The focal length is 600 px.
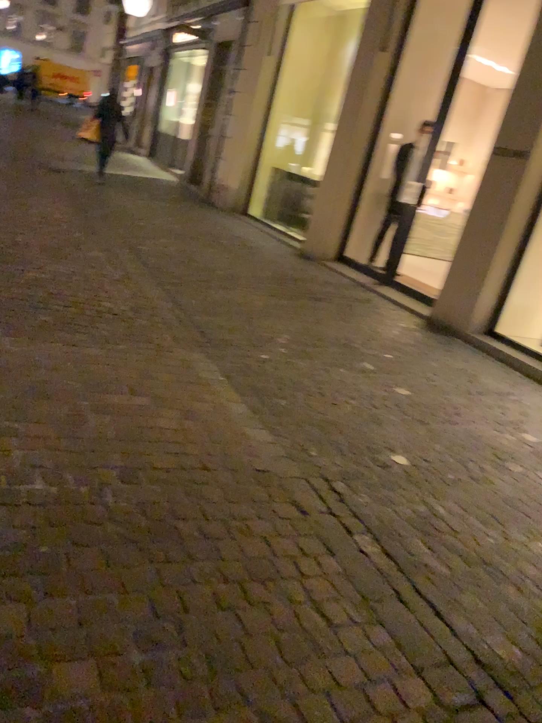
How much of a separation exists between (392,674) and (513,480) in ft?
5.79

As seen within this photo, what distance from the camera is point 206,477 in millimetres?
2424

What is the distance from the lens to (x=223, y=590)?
183 centimetres

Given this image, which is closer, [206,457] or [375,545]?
[375,545]

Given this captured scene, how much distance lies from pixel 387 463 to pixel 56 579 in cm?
177

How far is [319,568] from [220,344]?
85.3 inches

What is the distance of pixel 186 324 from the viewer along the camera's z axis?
4242 millimetres

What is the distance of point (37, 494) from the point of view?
6.59ft

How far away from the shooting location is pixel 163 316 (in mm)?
4273

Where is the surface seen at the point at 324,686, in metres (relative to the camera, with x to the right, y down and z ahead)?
(0.15, 0.90, 1.61)

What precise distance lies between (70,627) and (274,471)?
1230 mm

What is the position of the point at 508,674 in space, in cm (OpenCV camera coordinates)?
(73, 99, 184)

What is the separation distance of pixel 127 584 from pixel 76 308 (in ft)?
8.20

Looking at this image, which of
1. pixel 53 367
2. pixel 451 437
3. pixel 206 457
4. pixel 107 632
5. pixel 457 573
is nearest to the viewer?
pixel 107 632

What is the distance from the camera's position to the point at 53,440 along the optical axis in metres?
2.33

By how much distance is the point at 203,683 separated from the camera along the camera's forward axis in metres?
1.51

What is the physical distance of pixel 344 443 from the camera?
3.10m

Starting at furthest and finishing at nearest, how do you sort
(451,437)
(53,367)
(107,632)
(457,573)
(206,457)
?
1. (451,437)
2. (53,367)
3. (206,457)
4. (457,573)
5. (107,632)

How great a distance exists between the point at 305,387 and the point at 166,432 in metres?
1.22

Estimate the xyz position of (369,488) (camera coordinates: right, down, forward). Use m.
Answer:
(0.45, 0.61, 2.72)

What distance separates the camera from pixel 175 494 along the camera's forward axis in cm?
224

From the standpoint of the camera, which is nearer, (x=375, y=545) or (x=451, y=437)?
(x=375, y=545)
